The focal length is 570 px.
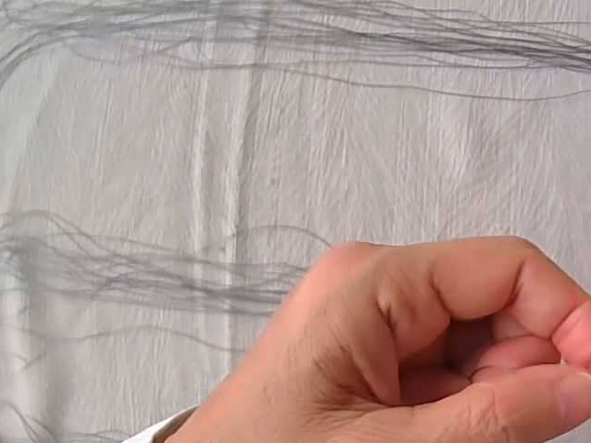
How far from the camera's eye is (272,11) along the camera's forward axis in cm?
28.1

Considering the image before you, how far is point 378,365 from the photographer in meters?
0.12

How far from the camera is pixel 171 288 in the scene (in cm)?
28.3

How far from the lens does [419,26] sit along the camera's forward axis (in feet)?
0.87

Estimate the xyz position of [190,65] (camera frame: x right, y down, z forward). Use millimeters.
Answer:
(-60, -81, 290)

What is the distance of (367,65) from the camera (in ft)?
0.88

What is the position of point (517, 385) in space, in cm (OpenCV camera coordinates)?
(4.5, 3.4, 10.6)

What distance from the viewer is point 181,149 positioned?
287 mm

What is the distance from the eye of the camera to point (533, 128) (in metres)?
0.25

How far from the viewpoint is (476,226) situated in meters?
0.25

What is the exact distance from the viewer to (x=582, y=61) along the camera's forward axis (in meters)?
0.24

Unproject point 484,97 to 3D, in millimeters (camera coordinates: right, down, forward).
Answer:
(87, -61, 254)
